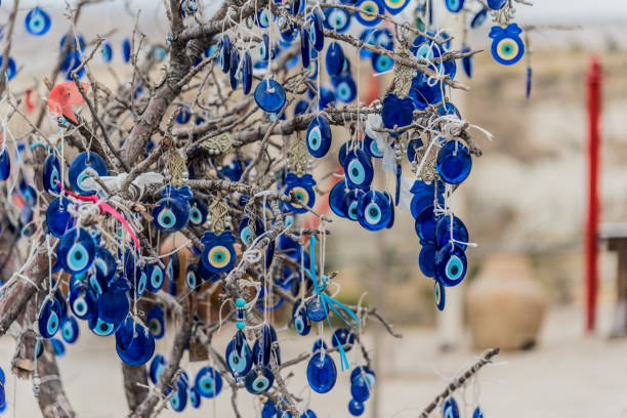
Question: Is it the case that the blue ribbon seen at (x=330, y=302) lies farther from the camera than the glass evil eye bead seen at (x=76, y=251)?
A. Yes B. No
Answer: A.

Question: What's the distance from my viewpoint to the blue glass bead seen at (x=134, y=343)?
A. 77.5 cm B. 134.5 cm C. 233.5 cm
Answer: B.

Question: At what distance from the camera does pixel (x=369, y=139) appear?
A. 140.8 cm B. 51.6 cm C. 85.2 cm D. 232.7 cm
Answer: A.

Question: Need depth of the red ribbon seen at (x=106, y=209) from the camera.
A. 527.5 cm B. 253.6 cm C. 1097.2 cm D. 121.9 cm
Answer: D.

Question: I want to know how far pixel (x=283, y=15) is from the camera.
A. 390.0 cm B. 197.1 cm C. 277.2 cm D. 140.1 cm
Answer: D.

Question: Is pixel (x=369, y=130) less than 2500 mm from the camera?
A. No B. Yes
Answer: B.

